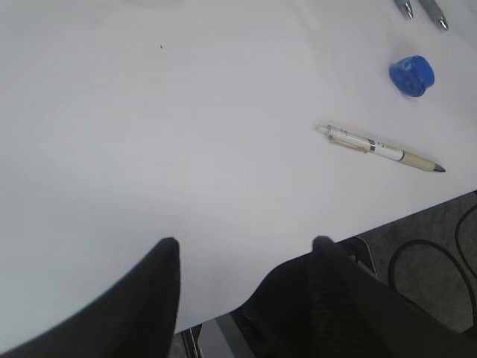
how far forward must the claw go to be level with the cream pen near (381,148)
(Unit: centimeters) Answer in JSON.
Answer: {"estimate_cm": 25.5}
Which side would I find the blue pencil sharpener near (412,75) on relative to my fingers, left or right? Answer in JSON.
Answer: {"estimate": "right"}
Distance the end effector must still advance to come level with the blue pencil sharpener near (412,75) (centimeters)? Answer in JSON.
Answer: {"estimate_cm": 27.6}
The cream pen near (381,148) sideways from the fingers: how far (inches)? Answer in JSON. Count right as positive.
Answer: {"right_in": 5.5}
